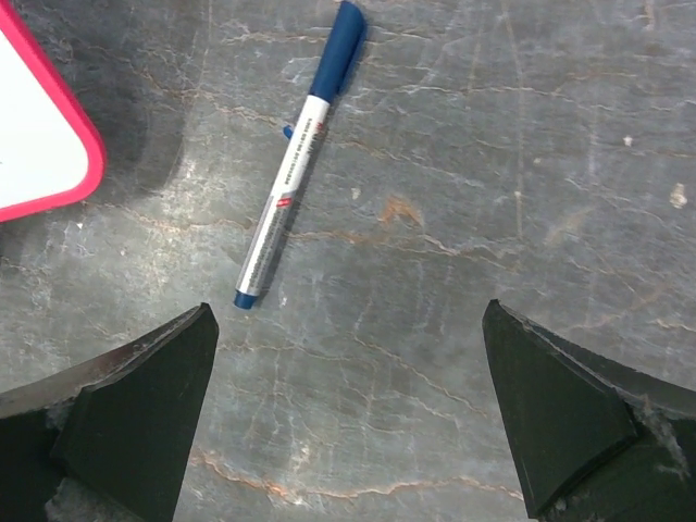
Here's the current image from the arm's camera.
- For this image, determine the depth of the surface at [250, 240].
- 22.1 centimetres
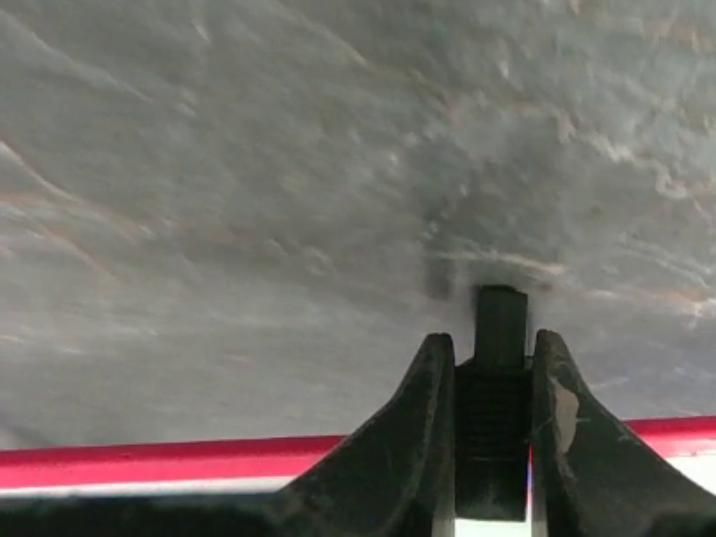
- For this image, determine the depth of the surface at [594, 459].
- 8.5 centimetres
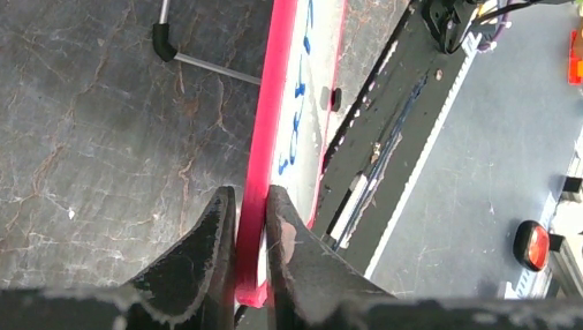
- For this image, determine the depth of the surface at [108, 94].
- 30.2 centimetres
